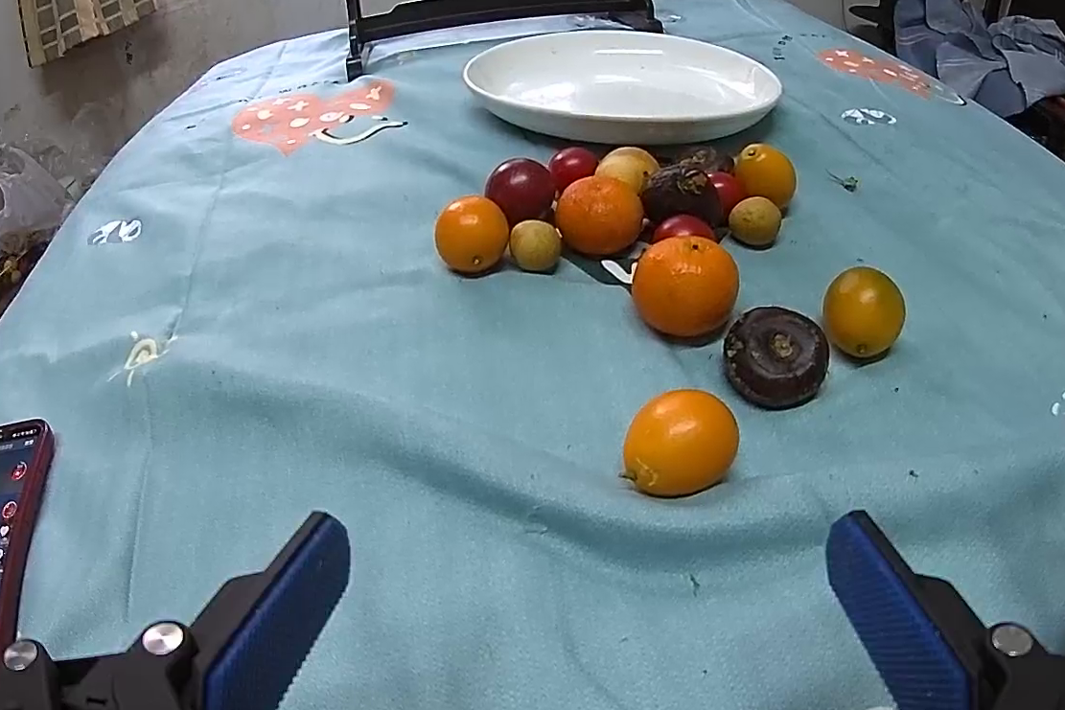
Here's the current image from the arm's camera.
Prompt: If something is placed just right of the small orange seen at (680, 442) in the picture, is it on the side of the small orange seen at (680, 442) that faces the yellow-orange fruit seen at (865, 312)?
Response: yes

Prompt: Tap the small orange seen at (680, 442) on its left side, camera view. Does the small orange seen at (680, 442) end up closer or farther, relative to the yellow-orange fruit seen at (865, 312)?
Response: closer

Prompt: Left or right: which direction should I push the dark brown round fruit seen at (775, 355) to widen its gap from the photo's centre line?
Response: right

